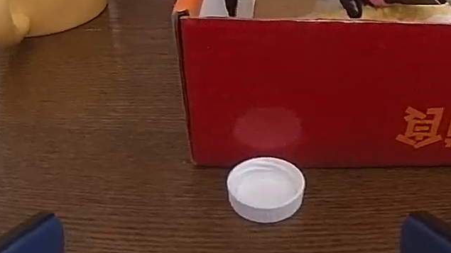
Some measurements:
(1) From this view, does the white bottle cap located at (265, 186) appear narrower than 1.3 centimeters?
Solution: no
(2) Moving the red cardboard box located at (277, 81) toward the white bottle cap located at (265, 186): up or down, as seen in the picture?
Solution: down
